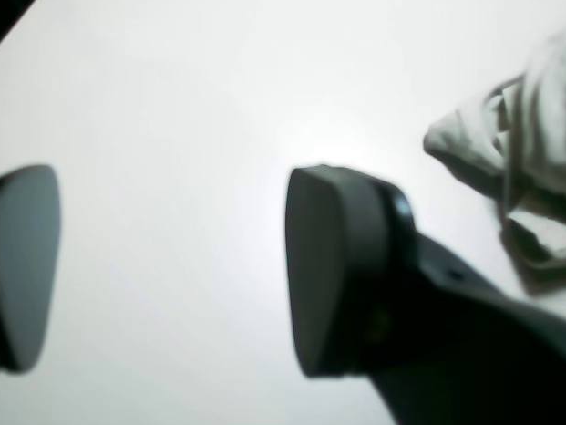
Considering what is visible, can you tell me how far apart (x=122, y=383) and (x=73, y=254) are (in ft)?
0.268

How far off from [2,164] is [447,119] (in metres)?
0.275

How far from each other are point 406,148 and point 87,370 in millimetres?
222

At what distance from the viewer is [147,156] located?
0.308 metres

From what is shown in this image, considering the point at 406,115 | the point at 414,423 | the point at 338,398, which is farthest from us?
the point at 406,115

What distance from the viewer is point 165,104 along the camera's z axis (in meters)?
0.333

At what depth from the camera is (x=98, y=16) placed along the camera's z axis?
1.253 ft

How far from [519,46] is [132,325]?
31.2cm

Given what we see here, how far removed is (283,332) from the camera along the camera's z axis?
252mm

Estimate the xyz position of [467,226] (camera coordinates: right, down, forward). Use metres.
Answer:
(0.095, 0.008, 0.289)

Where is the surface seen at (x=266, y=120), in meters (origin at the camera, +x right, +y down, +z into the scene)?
(-0.012, -0.059, 0.327)

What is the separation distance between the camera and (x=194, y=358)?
0.791 ft

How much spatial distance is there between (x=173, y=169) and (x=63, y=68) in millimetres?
133

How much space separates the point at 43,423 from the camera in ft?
0.715

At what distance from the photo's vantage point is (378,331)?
88mm

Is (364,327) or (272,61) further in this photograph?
(272,61)

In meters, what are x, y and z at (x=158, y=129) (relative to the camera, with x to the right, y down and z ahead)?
(-0.083, -0.055, 0.321)

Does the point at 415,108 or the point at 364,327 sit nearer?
the point at 364,327

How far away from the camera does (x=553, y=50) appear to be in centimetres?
26.9

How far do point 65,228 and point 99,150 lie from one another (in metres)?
0.061

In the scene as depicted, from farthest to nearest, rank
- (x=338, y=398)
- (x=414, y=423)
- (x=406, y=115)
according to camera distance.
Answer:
(x=406, y=115) > (x=338, y=398) > (x=414, y=423)

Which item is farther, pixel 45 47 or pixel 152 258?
pixel 45 47

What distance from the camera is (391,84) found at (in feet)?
1.141
